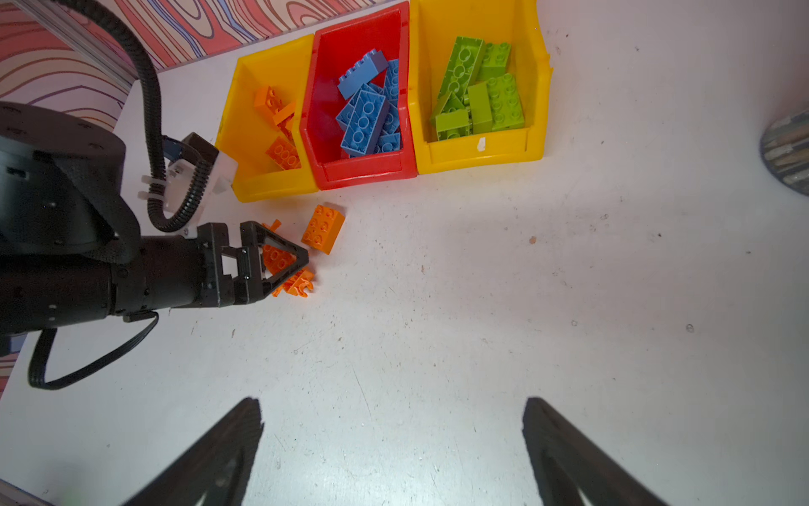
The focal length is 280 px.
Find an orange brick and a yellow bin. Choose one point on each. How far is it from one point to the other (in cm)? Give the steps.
Orange brick: at (327, 220), depth ≈ 33.2 cm
Yellow bin: at (498, 22), depth ≈ 31.7 cm
Offset in the image plane ≈ 28.4 cm
Depth offset = 33.2 − 31.7 = 1.5 cm
Distance = √(offset in the image plane² + depth offset²) = √(28.4² + 1.5²) = 28.4 cm
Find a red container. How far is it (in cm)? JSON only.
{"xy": [380, 32], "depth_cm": 33.7}
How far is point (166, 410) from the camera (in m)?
0.348
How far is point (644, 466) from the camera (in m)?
0.204
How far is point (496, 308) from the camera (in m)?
0.265
